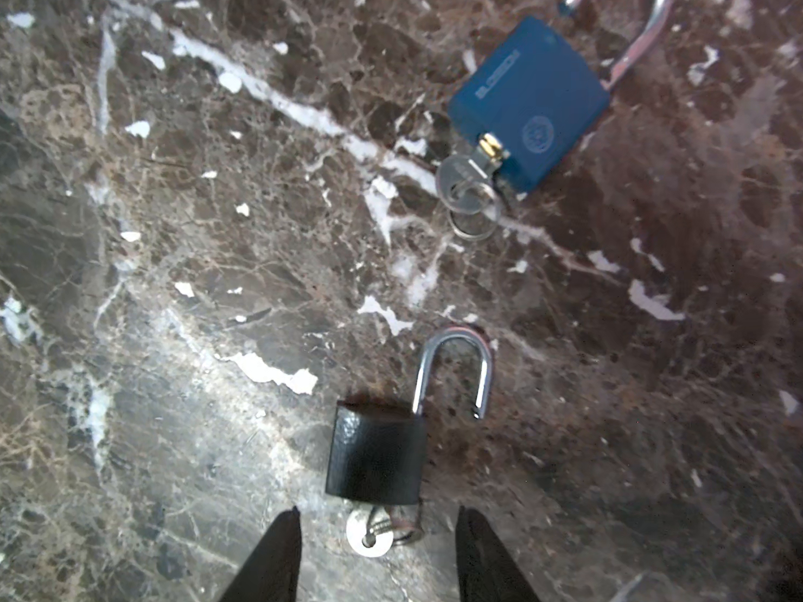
<question>robot gripper, reach the steel shackle seen at (453, 331): which vertical image direction?</question>
<answer>up</answer>
<question>Going sideways, which direction moves the gripper away from the steel shackle seen at (453, 331): right or left?</question>
<answer>left</answer>
<question>The steel shackle seen at (453, 331) doesn't move. Which direction in the frame, up or down, does the dark padlock seen at (377, 453) have to travel to reach it?</question>
<answer>up</answer>
<question>Is a 3 centimetres forward movement of the gripper going to overshoot the steel shackle seen at (453, 331) with the fingertips? (Y/N)</question>
<answer>N</answer>
